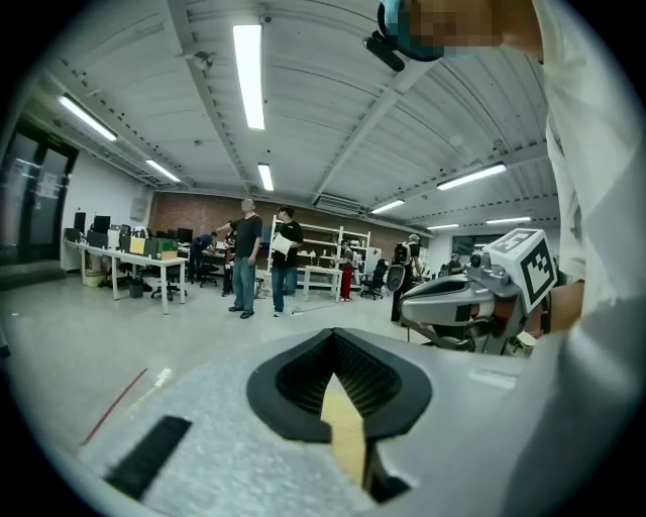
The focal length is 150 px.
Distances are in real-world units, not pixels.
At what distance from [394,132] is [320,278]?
4241mm

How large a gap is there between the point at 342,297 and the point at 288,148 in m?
3.431

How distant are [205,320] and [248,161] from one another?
314.6 cm

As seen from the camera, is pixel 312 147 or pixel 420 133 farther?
pixel 312 147

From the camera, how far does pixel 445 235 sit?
15.033ft

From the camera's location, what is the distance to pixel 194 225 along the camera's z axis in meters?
3.782

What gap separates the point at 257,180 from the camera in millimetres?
3712

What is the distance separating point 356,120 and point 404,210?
361.1cm

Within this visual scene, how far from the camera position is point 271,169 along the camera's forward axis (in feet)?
10.183

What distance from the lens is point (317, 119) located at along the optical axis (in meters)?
1.657

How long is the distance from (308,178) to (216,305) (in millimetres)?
3369

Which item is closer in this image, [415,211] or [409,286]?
[409,286]

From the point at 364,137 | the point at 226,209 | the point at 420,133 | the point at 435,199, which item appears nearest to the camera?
the point at 420,133

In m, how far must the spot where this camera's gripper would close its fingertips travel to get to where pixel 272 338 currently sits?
2.018

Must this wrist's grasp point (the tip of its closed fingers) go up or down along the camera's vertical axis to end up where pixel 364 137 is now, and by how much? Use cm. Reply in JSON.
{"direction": "up", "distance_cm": 179.8}

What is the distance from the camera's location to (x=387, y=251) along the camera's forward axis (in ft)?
18.178

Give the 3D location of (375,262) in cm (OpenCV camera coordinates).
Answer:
(153.7, 21.9, 487.1)

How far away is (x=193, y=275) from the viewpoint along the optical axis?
3069mm

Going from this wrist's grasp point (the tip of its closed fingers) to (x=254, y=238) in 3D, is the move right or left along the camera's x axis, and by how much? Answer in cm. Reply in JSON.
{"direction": "left", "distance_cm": 108.3}

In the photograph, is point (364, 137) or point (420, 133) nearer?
point (420, 133)

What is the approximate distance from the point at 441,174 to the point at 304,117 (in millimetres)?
2582

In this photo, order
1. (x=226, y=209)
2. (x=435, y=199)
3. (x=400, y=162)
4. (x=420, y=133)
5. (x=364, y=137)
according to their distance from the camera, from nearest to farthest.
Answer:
(x=420, y=133) → (x=364, y=137) → (x=400, y=162) → (x=435, y=199) → (x=226, y=209)

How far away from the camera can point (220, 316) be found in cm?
194.5

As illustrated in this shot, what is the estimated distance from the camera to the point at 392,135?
1740 millimetres

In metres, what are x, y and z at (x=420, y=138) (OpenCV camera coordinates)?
(1.289, -1.651, 1.648)

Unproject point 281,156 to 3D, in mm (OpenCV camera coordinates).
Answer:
(-938, -1946, 2599)

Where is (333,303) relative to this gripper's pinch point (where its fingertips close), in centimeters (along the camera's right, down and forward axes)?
(9.6, 105.8, 331.1)
